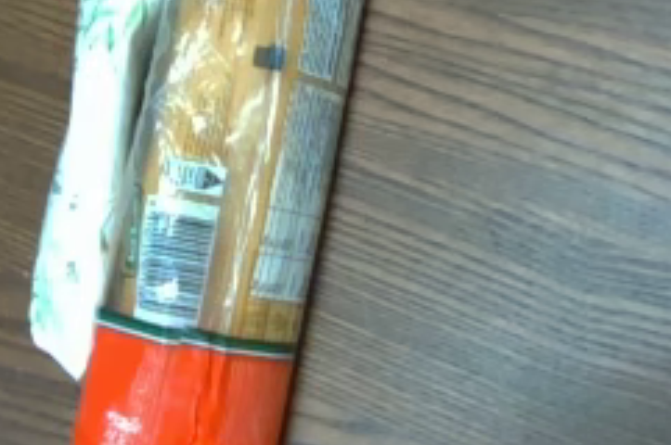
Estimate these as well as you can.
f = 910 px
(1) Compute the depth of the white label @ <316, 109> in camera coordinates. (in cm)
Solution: 34.7 cm.
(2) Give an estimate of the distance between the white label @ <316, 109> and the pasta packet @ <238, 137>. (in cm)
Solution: 3.5 cm.
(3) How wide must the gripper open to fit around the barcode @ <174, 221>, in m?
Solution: 0.024 m.
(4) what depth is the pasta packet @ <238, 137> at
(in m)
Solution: 0.329 m.
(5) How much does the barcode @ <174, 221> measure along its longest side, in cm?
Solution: 4.3 cm.
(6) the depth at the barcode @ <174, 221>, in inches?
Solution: 12.6 in.
